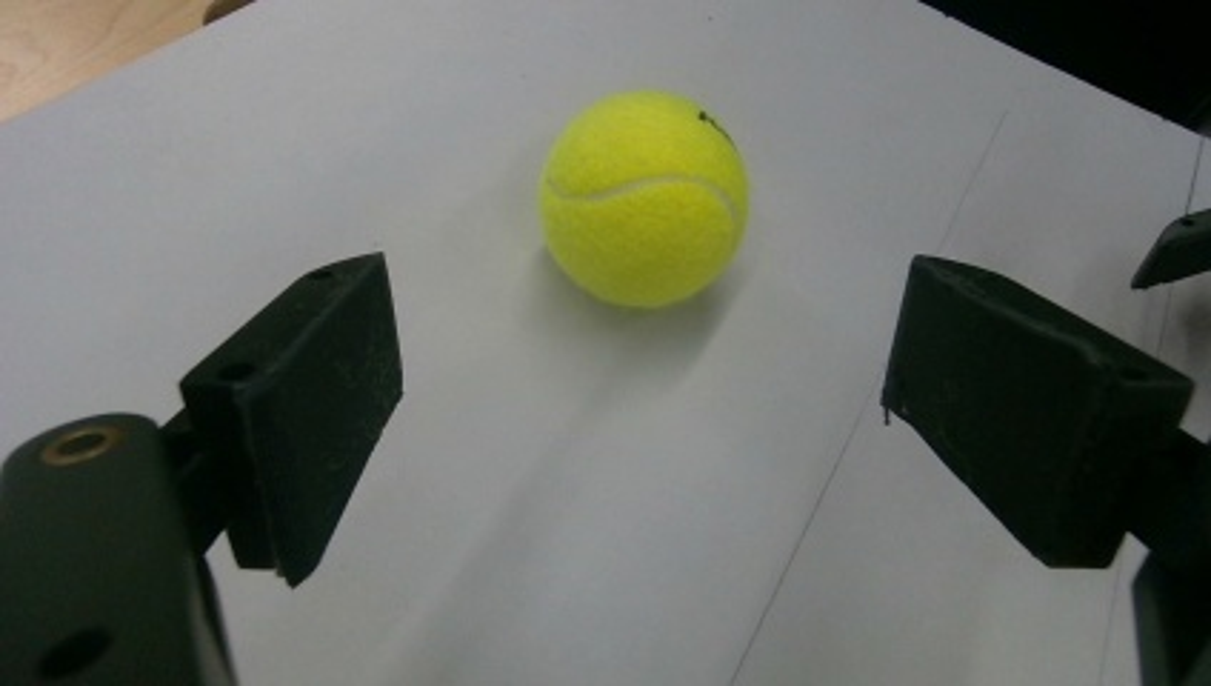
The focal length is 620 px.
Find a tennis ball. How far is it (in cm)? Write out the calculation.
Pixel: (644, 184)
Edge pixels: (644, 92), (644, 307)
Span in the image = 307 - 92 = 215 px
True span ≈ 6.2 cm
Distance from the camera = focal length · true span / span in the image = 620 · 6.2 / 215 = 17.9 cm
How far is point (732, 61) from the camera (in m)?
0.302
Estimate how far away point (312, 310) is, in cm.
8.1
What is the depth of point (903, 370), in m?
0.097
